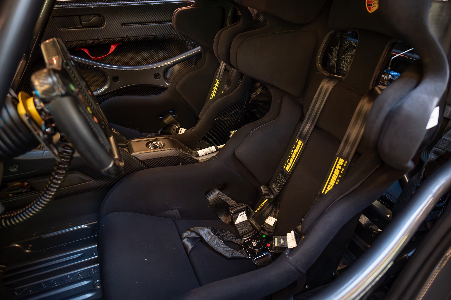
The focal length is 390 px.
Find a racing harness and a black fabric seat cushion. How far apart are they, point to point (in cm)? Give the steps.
Racing harness: pixel (268, 200), depth ≈ 108.5 cm
Black fabric seat cushion: pixel (158, 257), depth ≈ 92.9 cm
Offset across the image ≈ 30.4 cm
Depth offset = 108.5 - 92.9 = 15.6 cm
Straight-line distance = sqrt(offset across the image^2 + depth offset^2) = sqrt(30.4^2 + 15.6^2) = 34.2 cm
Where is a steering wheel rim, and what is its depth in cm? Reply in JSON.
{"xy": [75, 108], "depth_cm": 63.0}
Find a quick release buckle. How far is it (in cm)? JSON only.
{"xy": [258, 248], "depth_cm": 103.0}
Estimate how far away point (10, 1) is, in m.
0.612
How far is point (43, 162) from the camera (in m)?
1.022
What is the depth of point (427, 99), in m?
0.655
